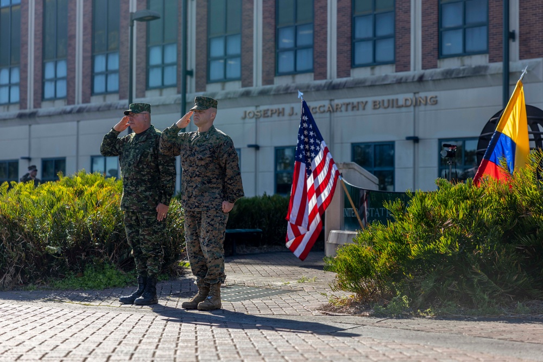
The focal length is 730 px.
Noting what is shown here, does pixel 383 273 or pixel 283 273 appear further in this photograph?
pixel 283 273

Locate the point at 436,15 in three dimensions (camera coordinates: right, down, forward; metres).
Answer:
(4.83, -4.85, 21.50)

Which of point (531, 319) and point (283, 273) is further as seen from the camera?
point (283, 273)

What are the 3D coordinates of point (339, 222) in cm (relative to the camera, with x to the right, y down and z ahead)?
(111, 68, 1204)

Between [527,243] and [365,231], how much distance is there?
5.04 feet

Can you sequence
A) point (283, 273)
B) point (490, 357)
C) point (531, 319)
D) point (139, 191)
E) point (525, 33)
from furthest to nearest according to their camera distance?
point (525, 33) → point (283, 273) → point (139, 191) → point (531, 319) → point (490, 357)

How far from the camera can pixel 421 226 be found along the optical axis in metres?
6.94

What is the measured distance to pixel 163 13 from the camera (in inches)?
1094

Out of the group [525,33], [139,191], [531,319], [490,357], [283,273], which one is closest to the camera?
[490,357]

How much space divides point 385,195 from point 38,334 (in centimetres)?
662

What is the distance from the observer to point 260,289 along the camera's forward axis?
861 cm

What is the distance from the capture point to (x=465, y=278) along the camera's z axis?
6.64m

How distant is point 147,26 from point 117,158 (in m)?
5.49

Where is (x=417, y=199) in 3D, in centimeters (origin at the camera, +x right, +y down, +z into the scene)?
(140, 18, 702)

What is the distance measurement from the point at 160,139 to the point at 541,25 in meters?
15.6

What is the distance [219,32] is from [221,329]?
70.5 ft

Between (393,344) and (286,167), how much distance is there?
63.9 feet

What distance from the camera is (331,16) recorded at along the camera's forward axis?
930 inches

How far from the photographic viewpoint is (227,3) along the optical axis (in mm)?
26203

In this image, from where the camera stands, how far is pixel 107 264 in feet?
29.8

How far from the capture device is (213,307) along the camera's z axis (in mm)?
6945

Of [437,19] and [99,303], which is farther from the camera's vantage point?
[437,19]

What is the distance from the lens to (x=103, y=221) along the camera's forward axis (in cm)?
923
